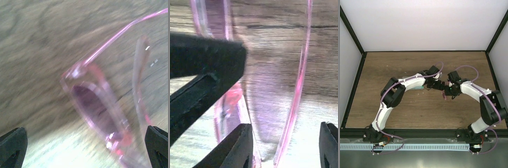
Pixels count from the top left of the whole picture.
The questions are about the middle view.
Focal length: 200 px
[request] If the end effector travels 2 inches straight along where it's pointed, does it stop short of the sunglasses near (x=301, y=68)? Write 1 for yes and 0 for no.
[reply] 0
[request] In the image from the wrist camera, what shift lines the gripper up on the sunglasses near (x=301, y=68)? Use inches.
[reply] Right by 0.4 inches / up by 0.7 inches
